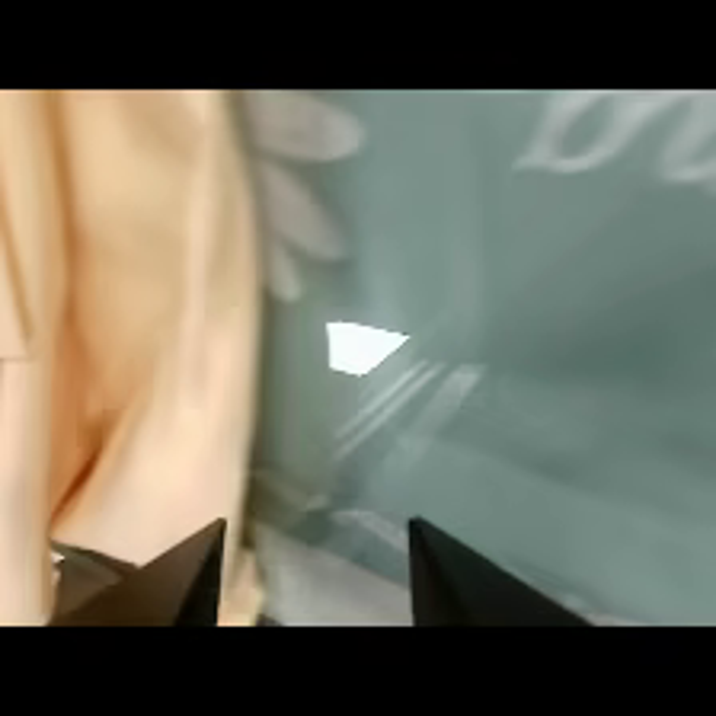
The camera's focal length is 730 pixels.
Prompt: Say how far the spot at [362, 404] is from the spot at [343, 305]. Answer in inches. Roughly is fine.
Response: Around 1 in, point to point.

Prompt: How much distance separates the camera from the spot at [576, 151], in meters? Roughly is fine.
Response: It's roughly 0.12 m from the lens.

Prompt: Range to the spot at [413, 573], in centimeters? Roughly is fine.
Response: Its depth is about 19 cm.

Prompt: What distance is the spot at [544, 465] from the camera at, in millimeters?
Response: 163 mm or so.

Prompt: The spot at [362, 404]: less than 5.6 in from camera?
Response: No.

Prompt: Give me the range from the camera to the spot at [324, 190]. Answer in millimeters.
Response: The spot at [324, 190] sits about 162 mm away.

